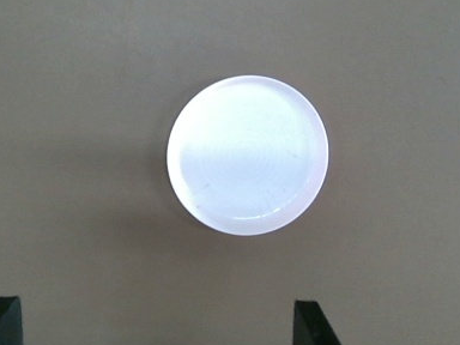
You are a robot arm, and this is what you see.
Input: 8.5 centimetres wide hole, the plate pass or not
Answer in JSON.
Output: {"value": false}
